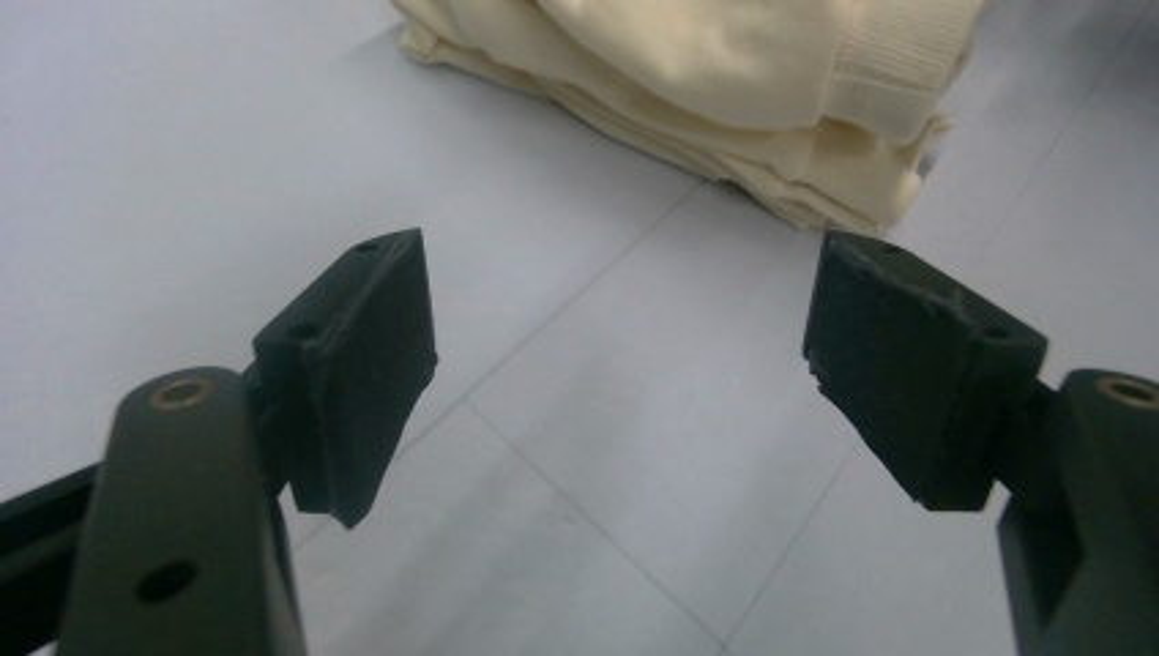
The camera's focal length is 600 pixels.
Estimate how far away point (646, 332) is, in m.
0.185
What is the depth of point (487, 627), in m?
0.141
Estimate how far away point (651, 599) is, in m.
0.149
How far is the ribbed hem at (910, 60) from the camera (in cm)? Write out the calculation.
Real span ≈ 3.1 cm
Edges: (849, 36), (953, 78)
Apparent span = √((953 − 849)² + (78 − 36)²) = 112 px
Distance = focal length × real span ÷ apparent span = 600 × 3.1 ÷ 112 = 16.6 cm
